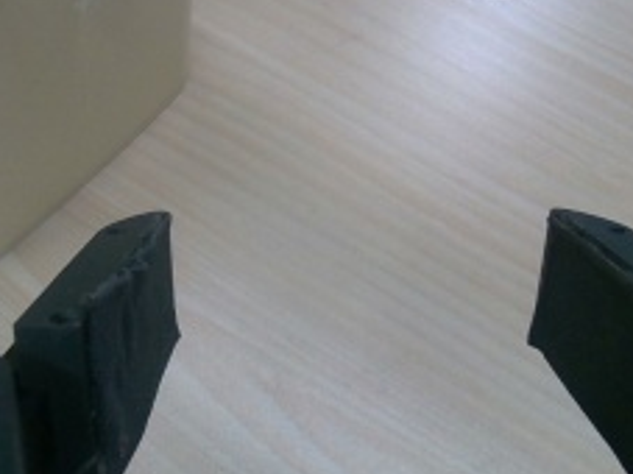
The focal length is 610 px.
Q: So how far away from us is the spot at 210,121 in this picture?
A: 9.8 in
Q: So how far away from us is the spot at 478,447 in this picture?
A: 8.0 in
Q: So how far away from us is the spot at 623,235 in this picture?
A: 3.4 in
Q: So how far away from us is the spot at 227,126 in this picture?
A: 9.8 in
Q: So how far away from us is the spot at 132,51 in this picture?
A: 7.9 in
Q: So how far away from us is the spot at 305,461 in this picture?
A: 7.6 in
